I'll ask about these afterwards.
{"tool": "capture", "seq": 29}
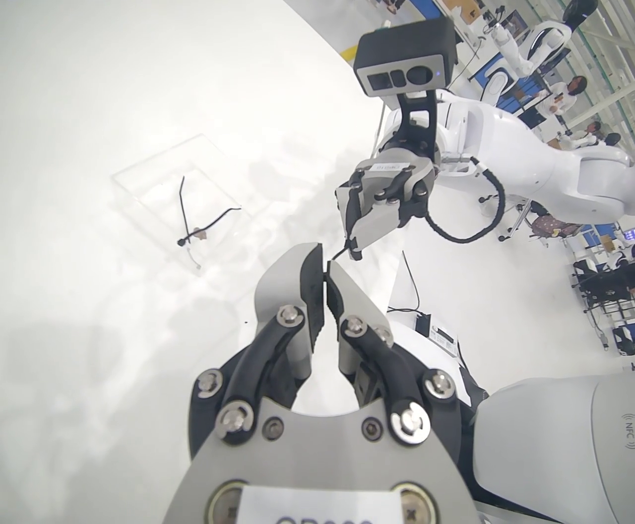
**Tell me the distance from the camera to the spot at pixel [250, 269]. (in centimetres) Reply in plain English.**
24.4 cm or so.

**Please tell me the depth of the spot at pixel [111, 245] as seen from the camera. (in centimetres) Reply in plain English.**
About 18.5 cm.

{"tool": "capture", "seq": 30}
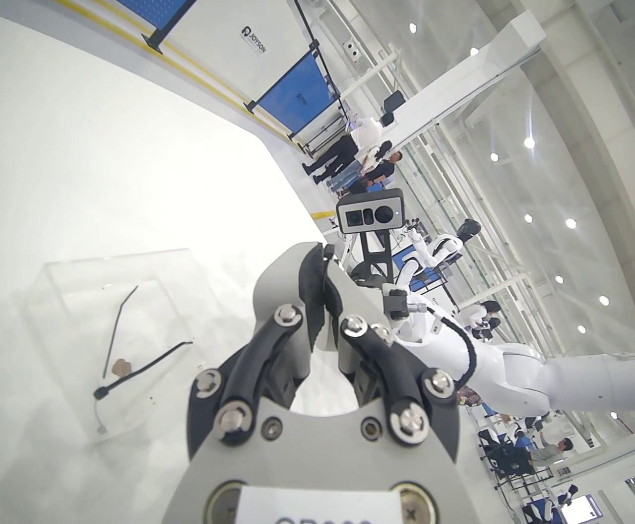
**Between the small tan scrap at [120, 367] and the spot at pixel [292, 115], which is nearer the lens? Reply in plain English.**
The small tan scrap at [120, 367] is nearer.

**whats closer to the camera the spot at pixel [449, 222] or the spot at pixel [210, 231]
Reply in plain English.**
Pretty sure it's the spot at pixel [210, 231].

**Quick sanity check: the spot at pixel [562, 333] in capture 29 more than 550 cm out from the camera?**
No.

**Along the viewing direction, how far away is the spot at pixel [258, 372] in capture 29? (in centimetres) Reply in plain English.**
It's roughly 6.9 cm from the lens.

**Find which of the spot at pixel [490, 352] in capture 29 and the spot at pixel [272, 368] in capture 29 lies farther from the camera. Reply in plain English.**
The spot at pixel [490, 352] in capture 29 is deeper.

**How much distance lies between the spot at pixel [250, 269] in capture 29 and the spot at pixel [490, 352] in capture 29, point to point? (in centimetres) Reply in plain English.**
About 197.1 cm.

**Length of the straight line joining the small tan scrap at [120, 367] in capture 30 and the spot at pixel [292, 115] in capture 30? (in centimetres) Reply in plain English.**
I get 417.7 cm.

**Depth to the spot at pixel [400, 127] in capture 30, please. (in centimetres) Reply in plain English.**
It's about 383.1 cm away.

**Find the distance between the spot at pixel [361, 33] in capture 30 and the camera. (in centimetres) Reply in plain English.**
The camera is 427.9 cm from the spot at pixel [361, 33] in capture 30.

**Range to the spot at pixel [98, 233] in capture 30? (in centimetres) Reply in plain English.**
Its depth is about 17.6 cm.

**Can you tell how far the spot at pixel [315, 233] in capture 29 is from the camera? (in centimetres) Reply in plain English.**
Estimated at 31.0 cm.

